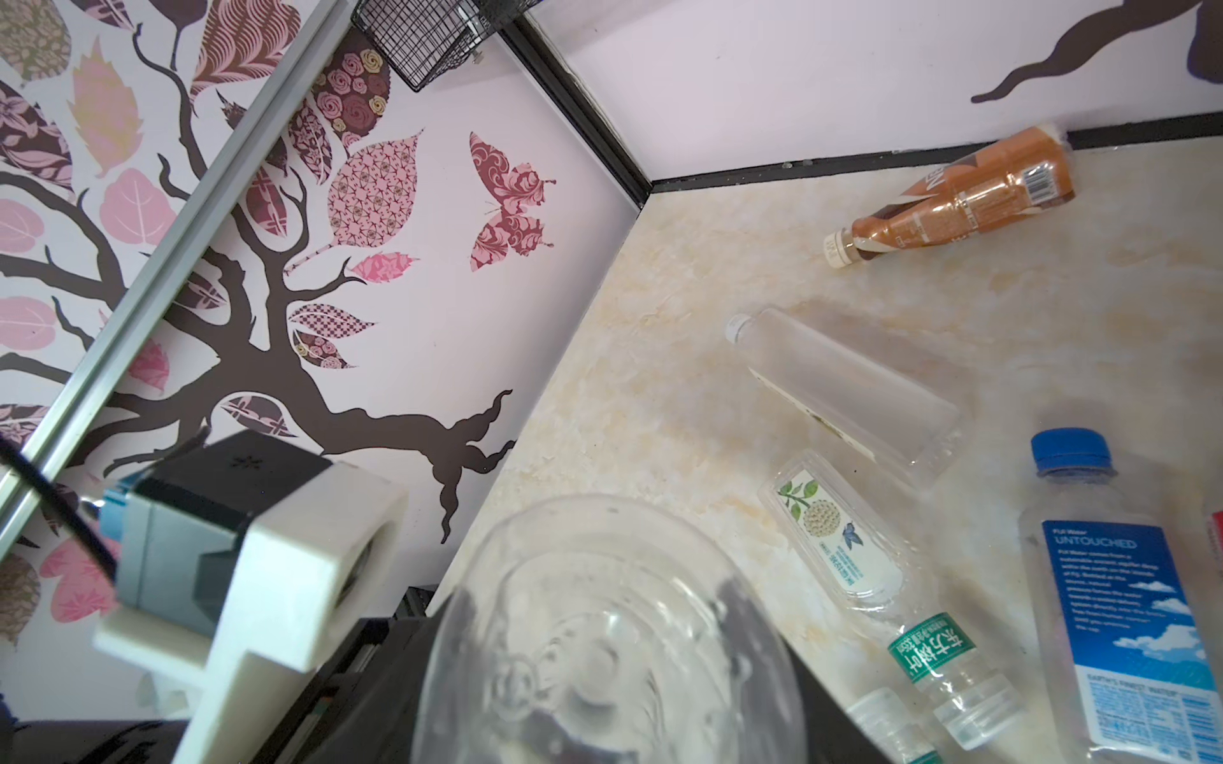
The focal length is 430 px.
(1) Would a ruler show the brown bottle at column 1008, row 181 as wider than 20 mm? (Y/N)
Solution: Y
